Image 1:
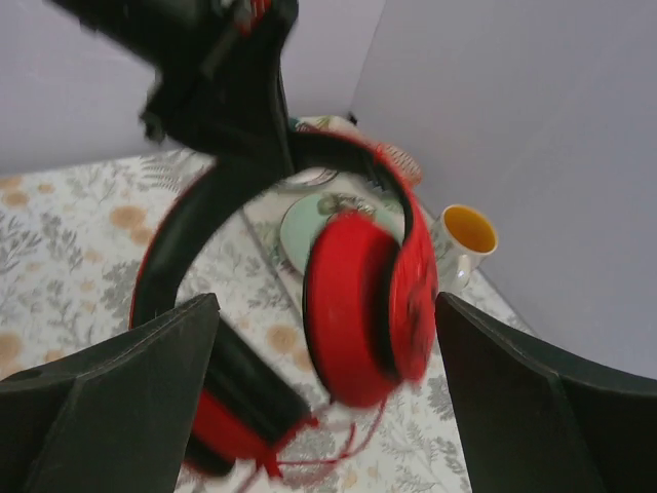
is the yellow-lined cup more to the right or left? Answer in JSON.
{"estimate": "right"}

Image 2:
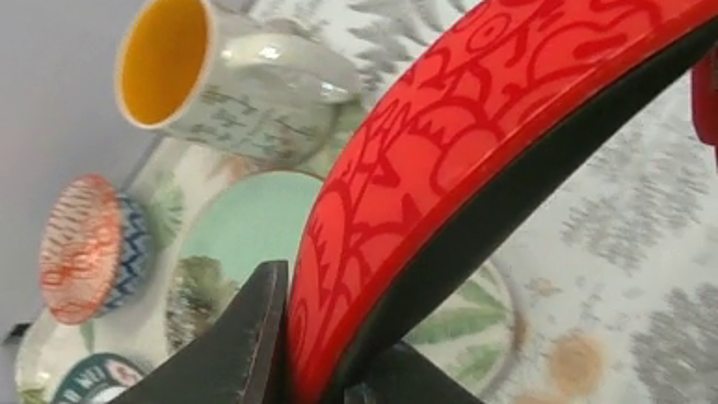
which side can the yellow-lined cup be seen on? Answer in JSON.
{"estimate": "left"}

